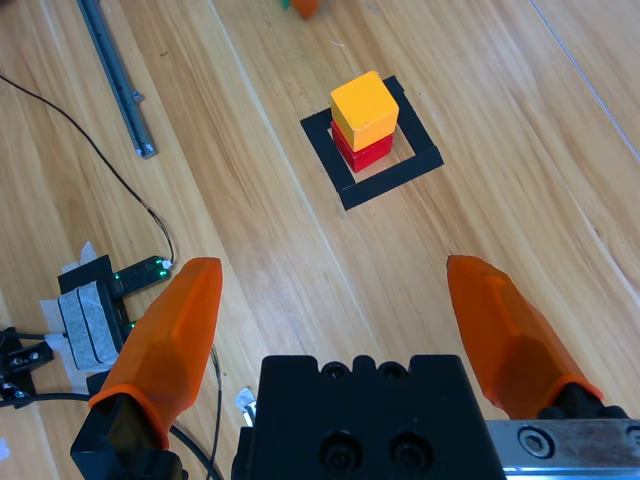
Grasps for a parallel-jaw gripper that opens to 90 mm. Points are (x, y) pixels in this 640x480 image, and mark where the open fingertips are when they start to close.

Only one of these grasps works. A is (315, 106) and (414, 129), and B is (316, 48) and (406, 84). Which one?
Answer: A

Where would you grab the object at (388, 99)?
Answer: [[342, 166], [383, 77]]

